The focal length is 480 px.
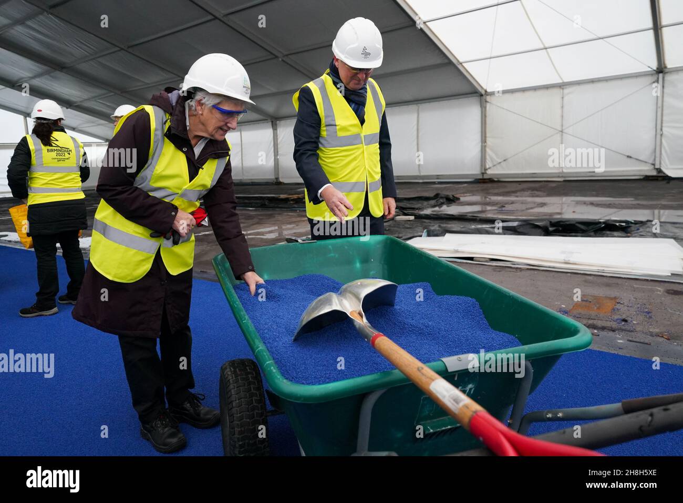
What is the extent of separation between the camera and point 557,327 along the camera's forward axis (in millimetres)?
1292

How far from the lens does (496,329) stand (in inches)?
63.4

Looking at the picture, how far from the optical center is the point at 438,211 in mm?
7141

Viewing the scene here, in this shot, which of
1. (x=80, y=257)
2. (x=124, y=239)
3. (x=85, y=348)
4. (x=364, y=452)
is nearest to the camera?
(x=364, y=452)

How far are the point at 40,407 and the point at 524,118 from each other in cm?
1267

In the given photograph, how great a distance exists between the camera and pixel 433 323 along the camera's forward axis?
1.58 meters

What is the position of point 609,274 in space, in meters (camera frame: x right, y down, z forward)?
(1.93, 0.17, 3.50)

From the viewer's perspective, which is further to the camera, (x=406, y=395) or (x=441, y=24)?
(x=441, y=24)

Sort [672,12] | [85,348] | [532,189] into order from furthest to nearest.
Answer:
[532,189]
[672,12]
[85,348]

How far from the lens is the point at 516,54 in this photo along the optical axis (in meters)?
10.6

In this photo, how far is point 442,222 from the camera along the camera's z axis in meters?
6.13

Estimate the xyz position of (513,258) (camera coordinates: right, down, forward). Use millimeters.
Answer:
(1413, 54, 3980)

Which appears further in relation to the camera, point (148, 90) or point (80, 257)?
point (148, 90)

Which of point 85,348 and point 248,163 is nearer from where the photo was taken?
point 85,348

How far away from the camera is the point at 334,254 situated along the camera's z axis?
227 cm

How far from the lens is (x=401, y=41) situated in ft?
33.9

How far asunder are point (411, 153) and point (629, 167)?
18.9ft

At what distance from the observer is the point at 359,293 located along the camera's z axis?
155 cm

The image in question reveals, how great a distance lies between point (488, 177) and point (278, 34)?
263 inches

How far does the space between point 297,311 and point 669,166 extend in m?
11.9

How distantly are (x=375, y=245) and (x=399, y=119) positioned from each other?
13.1 metres

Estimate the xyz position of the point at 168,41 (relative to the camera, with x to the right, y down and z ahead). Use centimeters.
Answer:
(-391, -476, 1098)

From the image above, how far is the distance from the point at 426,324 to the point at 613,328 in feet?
5.22
